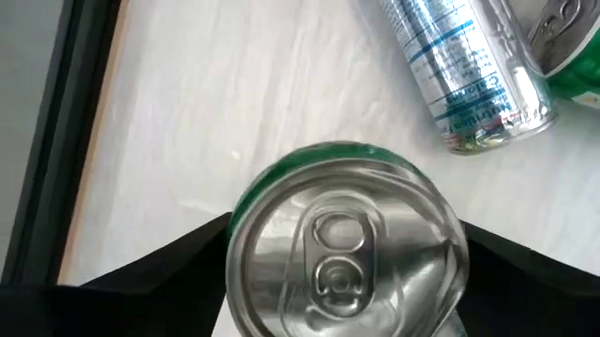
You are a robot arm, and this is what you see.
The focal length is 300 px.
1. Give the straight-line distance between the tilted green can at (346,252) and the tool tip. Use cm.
3.8 cm
